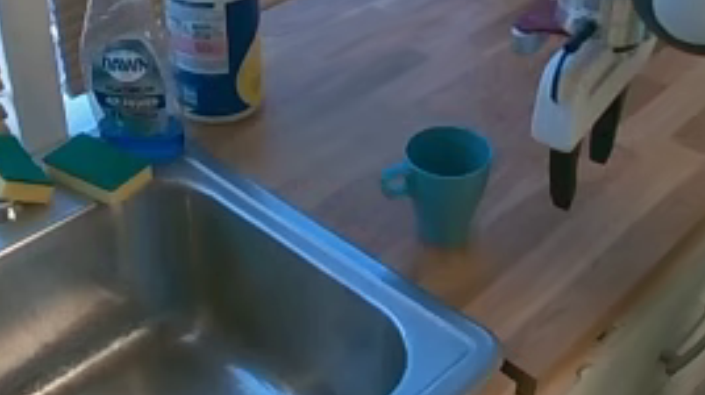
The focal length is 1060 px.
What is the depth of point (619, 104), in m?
0.99
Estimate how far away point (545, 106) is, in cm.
86.7
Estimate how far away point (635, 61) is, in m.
0.96
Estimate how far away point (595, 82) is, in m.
0.89
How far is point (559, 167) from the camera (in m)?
0.94
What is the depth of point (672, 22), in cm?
74.1
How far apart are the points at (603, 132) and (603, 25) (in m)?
0.18
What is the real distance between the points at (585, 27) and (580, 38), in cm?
1.5
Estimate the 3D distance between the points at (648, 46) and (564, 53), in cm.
17.5
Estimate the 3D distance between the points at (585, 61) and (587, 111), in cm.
5.4
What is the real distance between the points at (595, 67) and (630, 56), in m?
0.09
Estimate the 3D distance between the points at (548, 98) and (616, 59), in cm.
9.6
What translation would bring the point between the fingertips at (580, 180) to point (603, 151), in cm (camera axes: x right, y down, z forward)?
2.8, -2.6, 2.0
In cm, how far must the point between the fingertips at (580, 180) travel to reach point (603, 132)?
5.2
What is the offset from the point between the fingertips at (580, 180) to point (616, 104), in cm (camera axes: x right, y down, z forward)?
3.1, -7.3, -1.3
